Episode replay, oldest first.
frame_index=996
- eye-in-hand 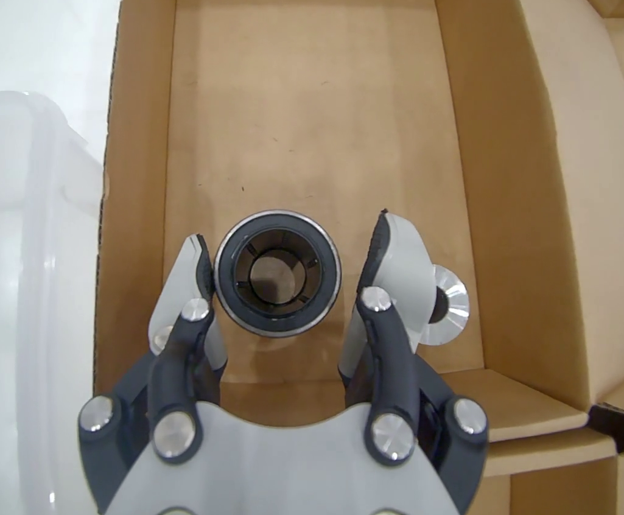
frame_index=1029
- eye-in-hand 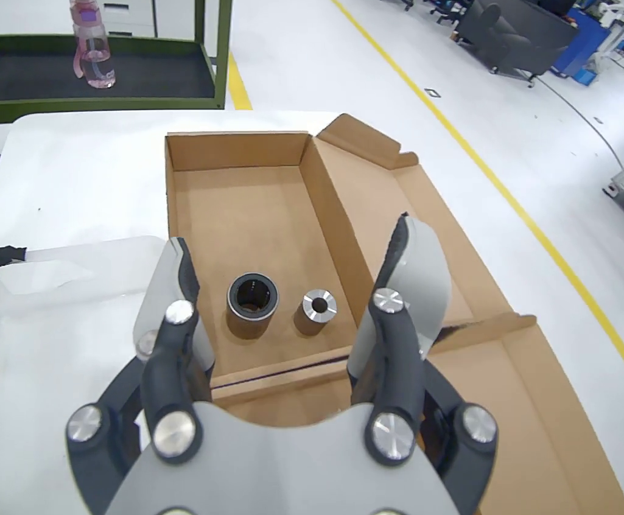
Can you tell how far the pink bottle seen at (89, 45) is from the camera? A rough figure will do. roughly 650 mm
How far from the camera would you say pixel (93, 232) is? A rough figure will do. roughly 354 mm
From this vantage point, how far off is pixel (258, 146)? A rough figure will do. roughly 433 mm
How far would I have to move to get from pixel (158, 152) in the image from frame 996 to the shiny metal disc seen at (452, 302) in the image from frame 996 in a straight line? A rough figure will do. roughly 185 mm
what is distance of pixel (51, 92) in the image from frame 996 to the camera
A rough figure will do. roughly 184 mm
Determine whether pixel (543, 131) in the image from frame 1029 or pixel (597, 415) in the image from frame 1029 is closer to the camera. pixel (597, 415) in the image from frame 1029
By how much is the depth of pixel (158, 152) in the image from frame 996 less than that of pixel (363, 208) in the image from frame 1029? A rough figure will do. 244 mm
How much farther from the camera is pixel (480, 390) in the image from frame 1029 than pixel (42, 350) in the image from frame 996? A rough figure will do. 255 mm
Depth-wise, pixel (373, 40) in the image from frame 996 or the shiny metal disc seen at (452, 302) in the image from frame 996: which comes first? the shiny metal disc seen at (452, 302) in the image from frame 996
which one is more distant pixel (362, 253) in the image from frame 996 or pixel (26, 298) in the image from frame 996 pixel (362, 253) in the image from frame 996
